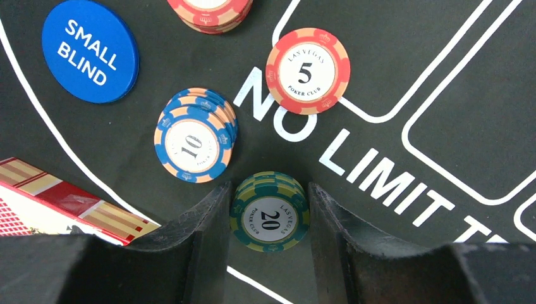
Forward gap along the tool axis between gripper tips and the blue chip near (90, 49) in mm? About 48 mm
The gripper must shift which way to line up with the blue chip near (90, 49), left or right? Left
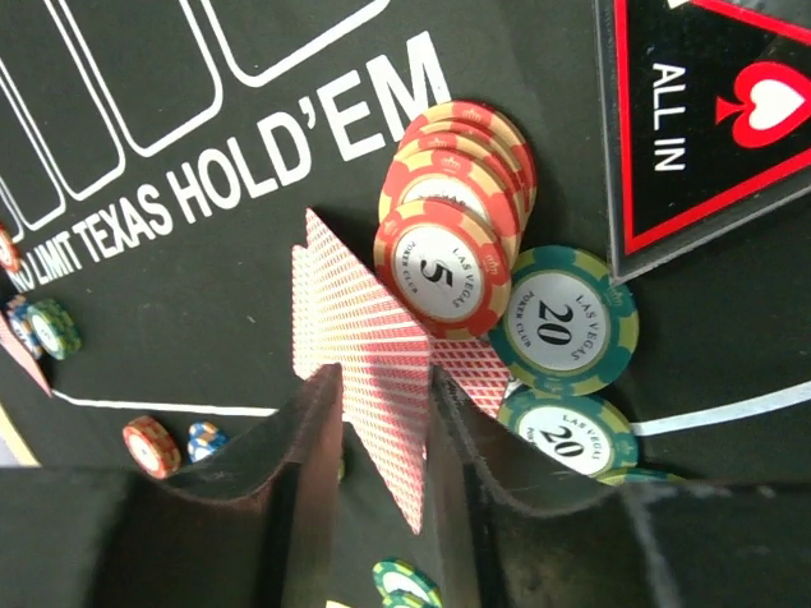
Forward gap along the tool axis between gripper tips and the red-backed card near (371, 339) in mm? About 21 mm
